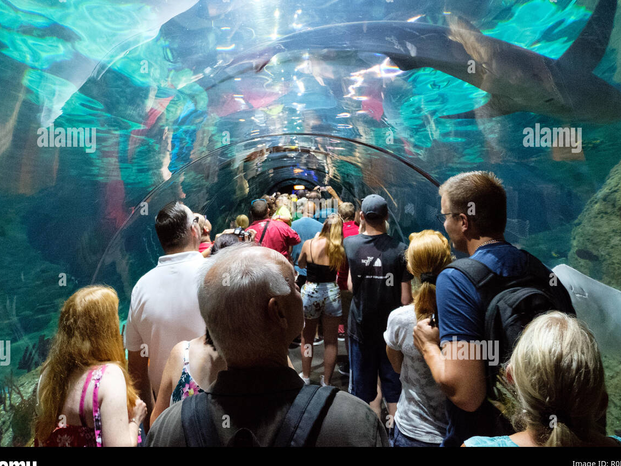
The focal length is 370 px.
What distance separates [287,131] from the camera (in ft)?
25.3

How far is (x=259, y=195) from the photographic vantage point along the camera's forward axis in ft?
53.7

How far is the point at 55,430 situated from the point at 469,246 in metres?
2.27

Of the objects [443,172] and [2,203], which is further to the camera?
[443,172]

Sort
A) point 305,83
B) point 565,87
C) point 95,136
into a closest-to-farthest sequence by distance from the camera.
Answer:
point 565,87 < point 95,136 < point 305,83

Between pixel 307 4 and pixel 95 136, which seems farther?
pixel 95 136

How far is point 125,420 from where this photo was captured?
5.83 feet

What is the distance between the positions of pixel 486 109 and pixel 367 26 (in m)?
1.76

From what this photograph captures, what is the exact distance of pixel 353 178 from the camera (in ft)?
37.0

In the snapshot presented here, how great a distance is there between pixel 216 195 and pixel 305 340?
271 inches

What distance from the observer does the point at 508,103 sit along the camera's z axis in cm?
411

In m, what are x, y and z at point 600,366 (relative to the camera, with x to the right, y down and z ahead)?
(0.98, 0.45, 1.27)

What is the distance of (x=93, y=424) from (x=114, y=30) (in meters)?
3.16

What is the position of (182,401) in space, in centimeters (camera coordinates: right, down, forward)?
(-43, 56, 124)

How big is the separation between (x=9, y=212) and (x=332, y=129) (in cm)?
528

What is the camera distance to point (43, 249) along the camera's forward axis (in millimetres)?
4043

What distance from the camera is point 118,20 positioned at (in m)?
3.21

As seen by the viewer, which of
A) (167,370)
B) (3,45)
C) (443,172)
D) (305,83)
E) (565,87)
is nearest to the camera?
(167,370)

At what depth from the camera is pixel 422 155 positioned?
6348 millimetres

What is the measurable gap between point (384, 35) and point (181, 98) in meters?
2.46

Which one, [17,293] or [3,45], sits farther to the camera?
[17,293]

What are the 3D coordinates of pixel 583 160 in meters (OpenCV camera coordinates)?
(2.83, -0.75, 3.89)

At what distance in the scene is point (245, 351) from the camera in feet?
4.15
